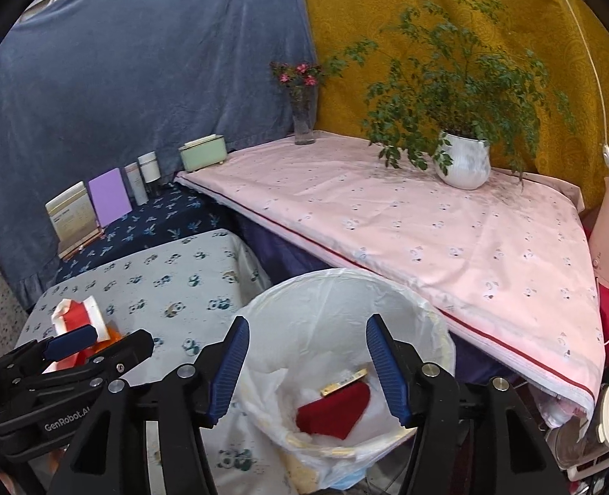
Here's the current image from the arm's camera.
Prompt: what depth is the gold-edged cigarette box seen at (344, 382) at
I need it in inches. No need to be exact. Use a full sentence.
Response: The gold-edged cigarette box seen at (344, 382) sits 16 inches from the camera.

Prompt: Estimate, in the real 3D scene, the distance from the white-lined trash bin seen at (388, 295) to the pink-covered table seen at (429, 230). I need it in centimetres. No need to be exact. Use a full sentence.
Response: The pink-covered table seen at (429, 230) lies at a distance from the white-lined trash bin seen at (388, 295) of about 16 centimetres.

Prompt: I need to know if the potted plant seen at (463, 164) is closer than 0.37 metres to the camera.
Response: no

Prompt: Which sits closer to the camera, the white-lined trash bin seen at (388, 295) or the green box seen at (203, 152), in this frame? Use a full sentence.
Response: Between the white-lined trash bin seen at (388, 295) and the green box seen at (203, 152), the one that comes first in depth is the white-lined trash bin.

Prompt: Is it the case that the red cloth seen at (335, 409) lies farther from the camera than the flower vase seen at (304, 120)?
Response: no

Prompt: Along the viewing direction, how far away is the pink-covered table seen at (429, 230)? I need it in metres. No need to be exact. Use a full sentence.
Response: From the viewpoint of this photo, the pink-covered table seen at (429, 230) is 0.40 metres away.

